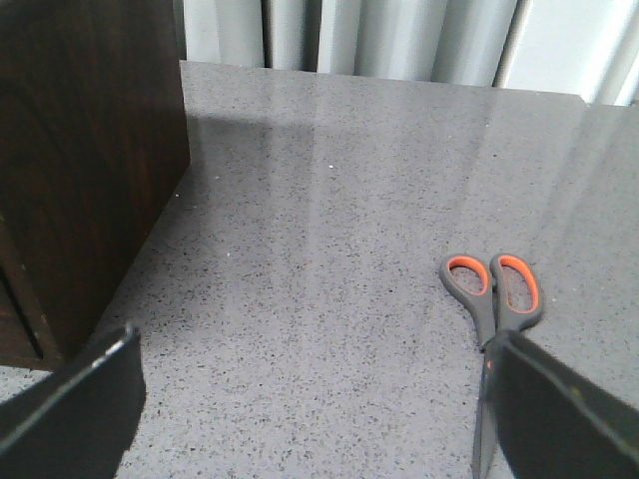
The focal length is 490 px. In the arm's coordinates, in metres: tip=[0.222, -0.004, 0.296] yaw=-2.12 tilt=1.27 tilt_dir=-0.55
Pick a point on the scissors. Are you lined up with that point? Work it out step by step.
Scissors: at (489, 304)
Going straight down, the gripper lands: below the picture
Error right in the picture ≈ 0.124 m
Error up in the picture ≈ 0.172 m
Picture right, in the arm's axes = (cos(yaw), sin(yaw)) = (cos(-2.12), sin(-2.12)) = (-0.522, -0.853)
Picture up, in the arm's axes = (-sin(yaw), cos(yaw)) = (0.853, -0.522)
Move = error right × picture right + error up × picture up = 0.124 × (-0.522, -0.853) + 0.172 × (0.853, -0.522) = (0.082, -0.196) m
Target = tip + move = (0.222, -0.004) + (0.082, -0.196) = (0.304, -0.200) m
Distance to move = √(0.082² + (-0.196)²) = 0.212 m
Lined up (within 0.02 m)? 0.212 ≥ 0.02, so no
